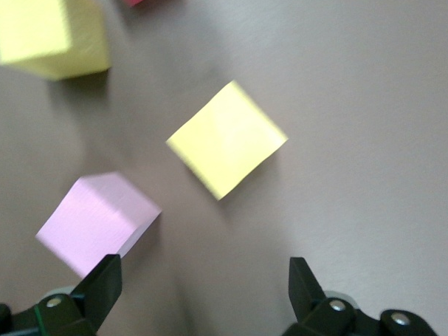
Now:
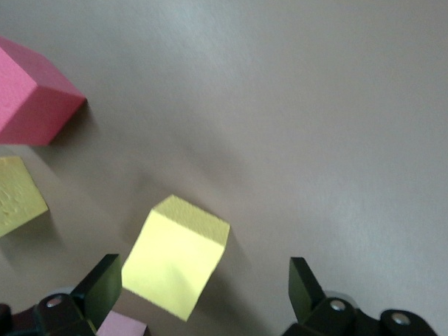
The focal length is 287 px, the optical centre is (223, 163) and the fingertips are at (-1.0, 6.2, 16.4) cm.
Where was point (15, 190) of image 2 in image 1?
[91, 32]
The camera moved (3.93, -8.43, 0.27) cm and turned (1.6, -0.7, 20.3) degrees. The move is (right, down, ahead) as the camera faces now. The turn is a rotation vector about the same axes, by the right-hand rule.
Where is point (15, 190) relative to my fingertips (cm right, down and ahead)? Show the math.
Match in image 1: (91, 32)
Lens distortion: small
With the camera's turn undone = (91, 32) rotated by (-1.6, 0.7, -20.3) degrees = (61, 94)
Parallax in y = 94 - 190 = -96 px
Pixels from centre = 94 - 163 = -69 px
Depth = (focal length · move down - pixels from centre · move ahead) / parallax = (287 · (-8.43) - (-69) · 0.27) / (-96) = (-2419.41 - (-18.63)) / (-96) = -2400.78 / (-96) = 25.0 cm
Right of the camera ≈ -18.4 cm
Down from the camera ≈ 2.4 cm
Offset = (right, down, depth) - fingertips = (-18.4, 2.4, 25.0) - (-1.0, 6.2, 16.4) = (-17.4, -3.8, 8.6) cm
If I closed now, would that point be between the fingertips? no
